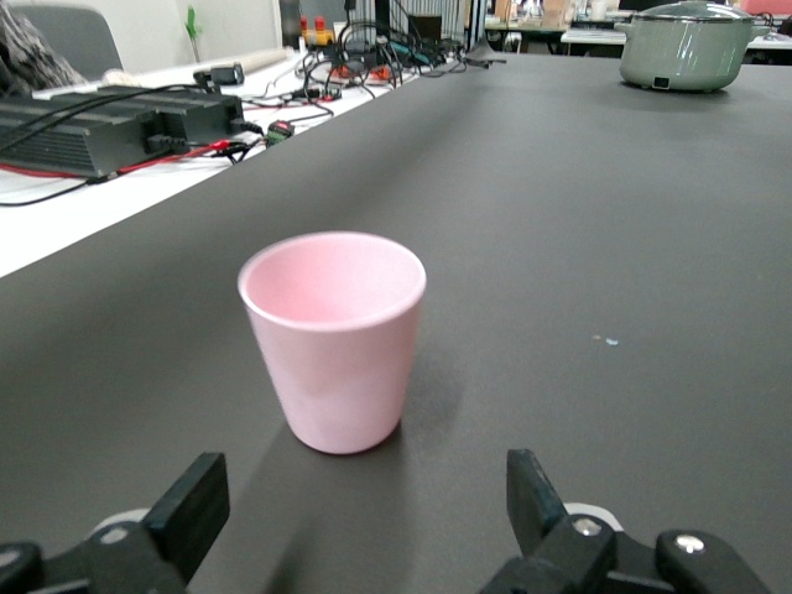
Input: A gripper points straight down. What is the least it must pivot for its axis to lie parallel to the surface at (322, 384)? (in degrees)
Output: 10
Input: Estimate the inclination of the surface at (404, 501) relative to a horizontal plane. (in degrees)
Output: 0
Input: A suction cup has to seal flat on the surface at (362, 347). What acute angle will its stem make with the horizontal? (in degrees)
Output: 8
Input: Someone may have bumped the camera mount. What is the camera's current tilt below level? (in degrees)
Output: 33
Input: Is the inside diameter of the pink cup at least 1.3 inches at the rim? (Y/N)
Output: Y.
